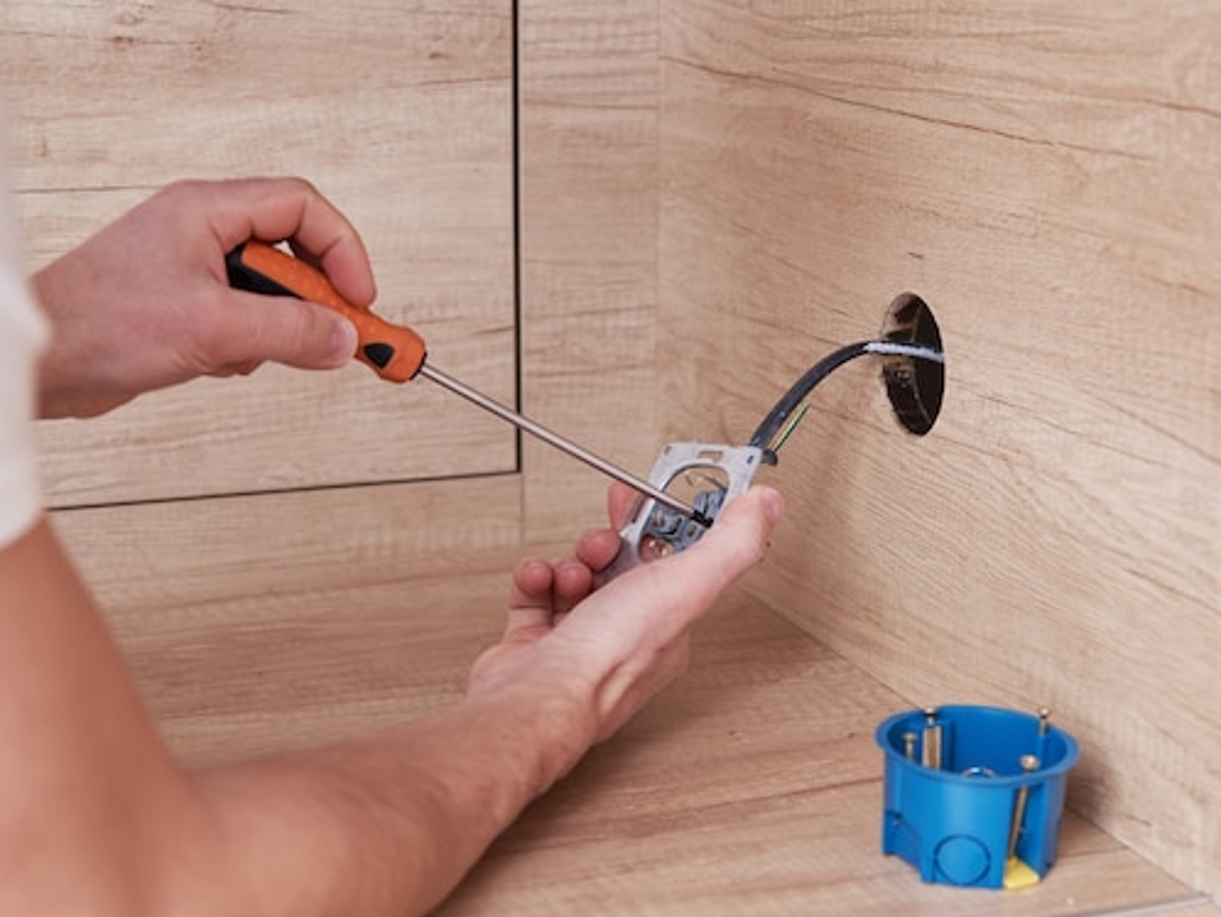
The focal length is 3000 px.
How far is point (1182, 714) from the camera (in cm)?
101.9
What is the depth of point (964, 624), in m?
1.14
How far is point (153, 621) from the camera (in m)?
1.30
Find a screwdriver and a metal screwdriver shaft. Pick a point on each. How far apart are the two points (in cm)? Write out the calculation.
Screwdriver: pixel (408, 354), depth ~ 111.2 cm
Metal screwdriver shaft: pixel (562, 442), depth ~ 113.7 cm
Gap across the image ~ 6.5 cm
Depth gap = 113.7 - 111.2 = 2.5 cm
Straight-line distance = sqrt(gap across the image**2 + depth gap**2) = sqrt(6.5**2 + 2.5**2) = 7.0 cm
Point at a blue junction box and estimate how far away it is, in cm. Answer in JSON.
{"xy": [974, 793], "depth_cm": 100.3}
